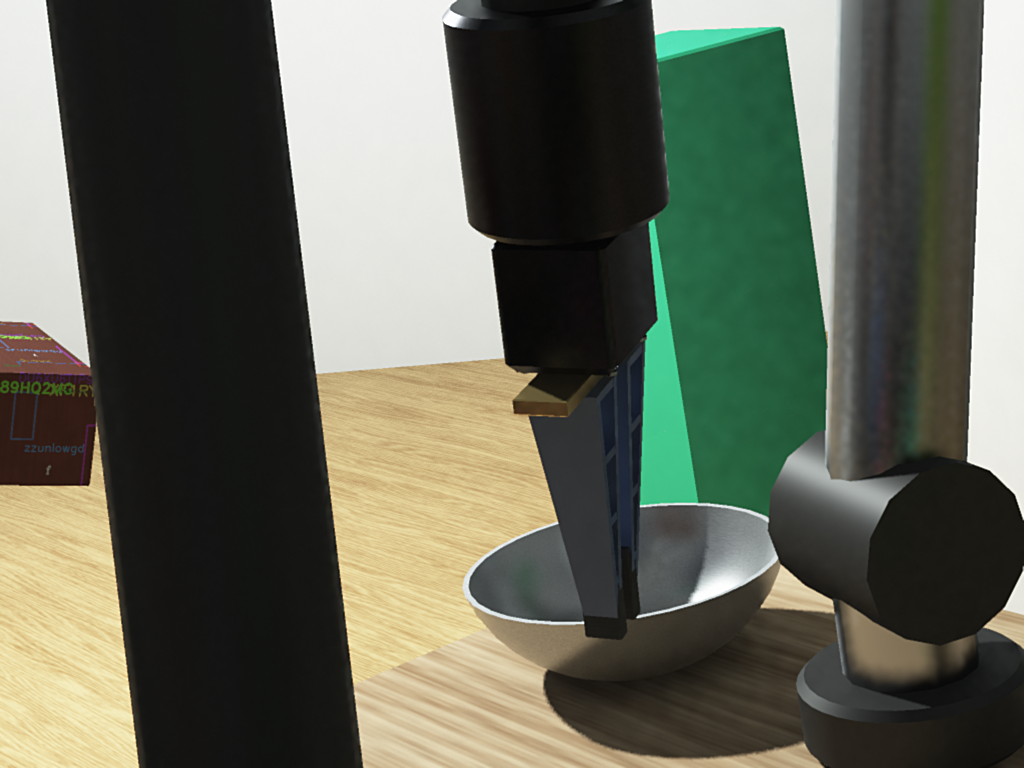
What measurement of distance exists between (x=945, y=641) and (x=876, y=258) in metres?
0.169

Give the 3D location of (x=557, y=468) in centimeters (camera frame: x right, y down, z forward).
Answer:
(1.6, 3.1, 76.5)

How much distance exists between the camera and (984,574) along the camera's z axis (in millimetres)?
920

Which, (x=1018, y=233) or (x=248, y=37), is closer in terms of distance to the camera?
(x=248, y=37)

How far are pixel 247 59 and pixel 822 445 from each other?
0.595 m

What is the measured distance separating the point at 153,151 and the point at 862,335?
1.821 feet

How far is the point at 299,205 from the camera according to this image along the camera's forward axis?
4.479m

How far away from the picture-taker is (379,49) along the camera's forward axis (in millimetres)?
4319

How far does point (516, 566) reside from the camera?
117.1 cm

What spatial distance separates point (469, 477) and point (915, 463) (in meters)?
2.760

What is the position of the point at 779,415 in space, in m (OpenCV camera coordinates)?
(0.351, 0.041, 2.776)

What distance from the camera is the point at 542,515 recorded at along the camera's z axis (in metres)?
3.391

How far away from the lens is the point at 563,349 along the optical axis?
742 millimetres

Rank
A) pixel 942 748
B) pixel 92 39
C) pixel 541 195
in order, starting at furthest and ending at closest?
1. pixel 942 748
2. pixel 541 195
3. pixel 92 39

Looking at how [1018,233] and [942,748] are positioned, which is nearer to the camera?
[942,748]

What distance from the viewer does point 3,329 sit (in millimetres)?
823

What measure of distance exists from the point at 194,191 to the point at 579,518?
0.391 m

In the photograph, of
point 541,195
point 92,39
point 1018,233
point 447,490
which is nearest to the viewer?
point 92,39

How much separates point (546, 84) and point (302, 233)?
383.4 centimetres

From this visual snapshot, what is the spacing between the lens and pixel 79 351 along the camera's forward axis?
15.607ft

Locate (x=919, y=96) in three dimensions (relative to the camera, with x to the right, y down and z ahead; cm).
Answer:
(17.0, -12.0, 88.3)

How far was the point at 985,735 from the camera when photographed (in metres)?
0.924
